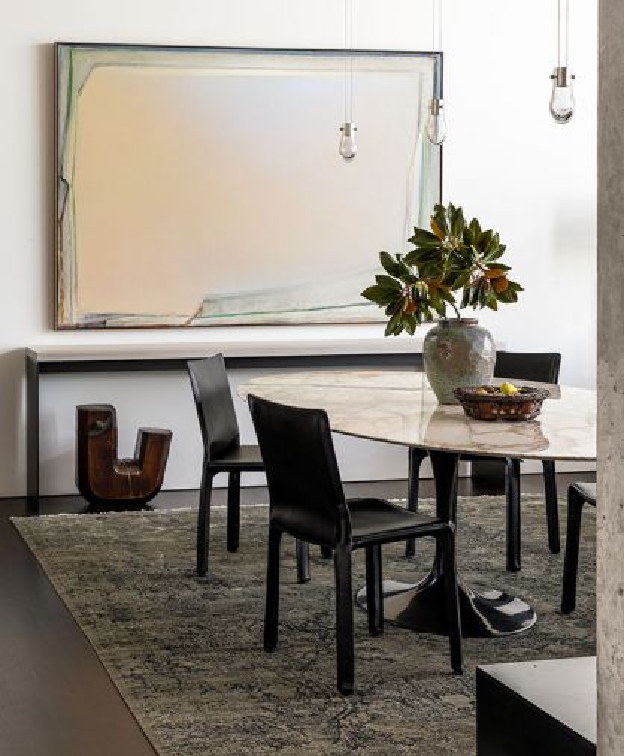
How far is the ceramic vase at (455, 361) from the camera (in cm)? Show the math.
Endpoints: (455, 318), (455, 404)
Real size ≈ 27.6 cm
Size in pixels = 404 - 318 = 86 px
Focal length ≈ 1370 px
Depth = focal length × real size / size in pixels = 1370 × 27.6 / 86 = 439.7 cm
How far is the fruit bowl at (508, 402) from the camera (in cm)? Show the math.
Endpoints: (455, 395), (547, 397)
Real size ≈ 27.1 cm
Size in pixels = √((547 - 455)² + (397 - 395)²) = 92 px
Depth = focal length × real size / size in pixels = 1370 × 27.1 / 92 = 403.6 cm
